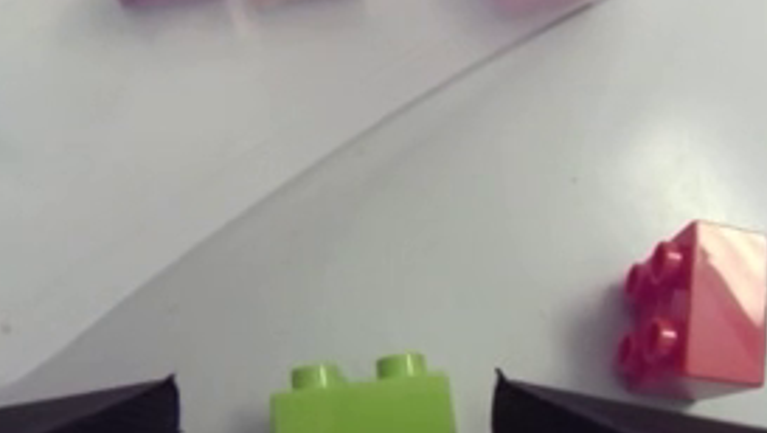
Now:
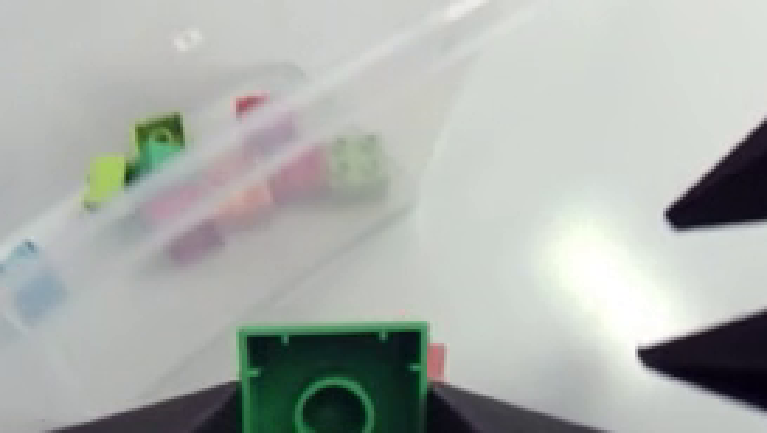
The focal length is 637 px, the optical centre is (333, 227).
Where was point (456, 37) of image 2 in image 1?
out of view
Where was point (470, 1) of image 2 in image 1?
out of view
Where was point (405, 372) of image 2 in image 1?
on the gripper
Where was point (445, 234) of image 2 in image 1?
[691, 40]
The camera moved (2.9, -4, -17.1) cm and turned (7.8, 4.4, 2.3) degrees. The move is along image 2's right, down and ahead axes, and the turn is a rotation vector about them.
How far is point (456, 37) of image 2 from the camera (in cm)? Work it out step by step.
Match in image 1: out of view, so can't triangulate
Estimated depth ≈ 19.0 cm
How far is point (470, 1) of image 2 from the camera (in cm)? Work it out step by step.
Match in image 1: out of view, so can't triangulate
Estimated depth ≈ 18.7 cm
